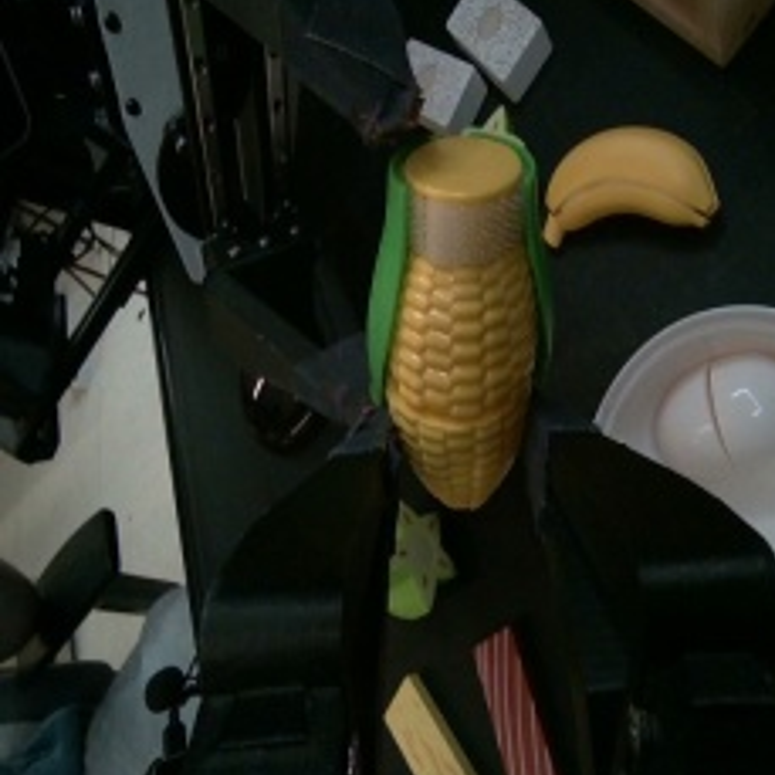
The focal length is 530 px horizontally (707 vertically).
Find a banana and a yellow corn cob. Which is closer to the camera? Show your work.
Banana: at (654, 174), depth ≈ 26.5 cm
Yellow corn cob: at (458, 387), depth ≈ 10.9 cm
Comparison: 10.9 < 26.5
Closer: yellow corn cob
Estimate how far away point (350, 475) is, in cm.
10.2
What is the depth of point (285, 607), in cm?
7.1
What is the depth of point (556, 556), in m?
0.118
